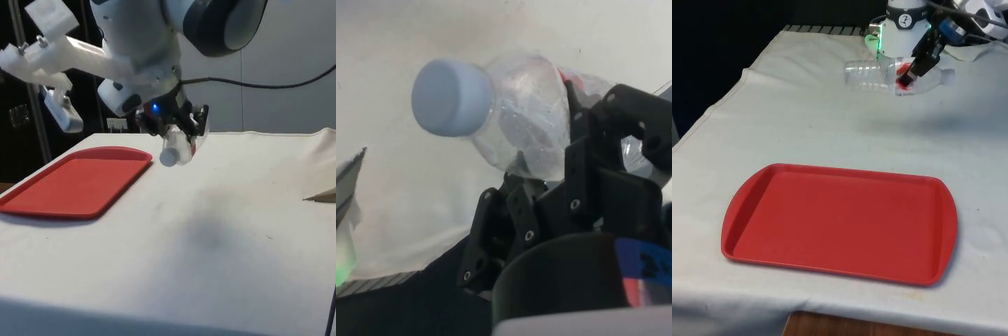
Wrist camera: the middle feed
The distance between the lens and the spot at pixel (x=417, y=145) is 49.9 cm.
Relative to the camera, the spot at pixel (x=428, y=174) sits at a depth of 57.9 cm.
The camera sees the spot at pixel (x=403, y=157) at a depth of 50.8 cm.
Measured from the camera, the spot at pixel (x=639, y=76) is 61.4 cm away.
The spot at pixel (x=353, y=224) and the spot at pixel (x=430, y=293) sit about 52.7 cm from each other.
